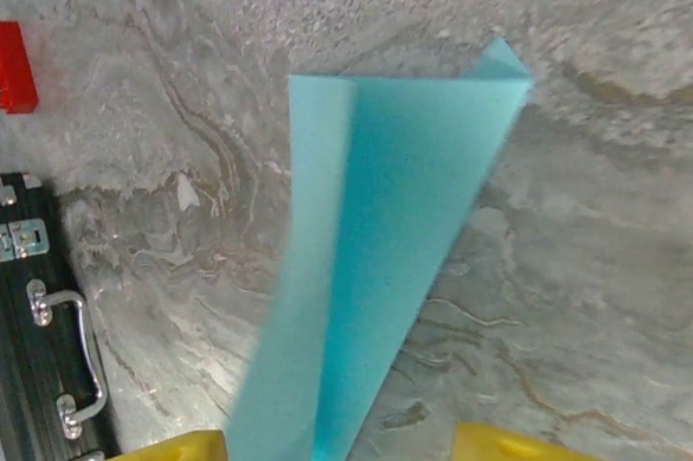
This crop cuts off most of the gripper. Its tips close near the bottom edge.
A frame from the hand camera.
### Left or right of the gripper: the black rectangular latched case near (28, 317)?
Left

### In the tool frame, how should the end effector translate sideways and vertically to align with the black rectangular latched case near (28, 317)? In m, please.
0.235 m to the left / 0.153 m down

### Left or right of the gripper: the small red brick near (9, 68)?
Left

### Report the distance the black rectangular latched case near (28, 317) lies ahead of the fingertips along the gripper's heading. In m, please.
0.284 m

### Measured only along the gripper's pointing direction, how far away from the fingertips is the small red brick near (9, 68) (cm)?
35.9 cm

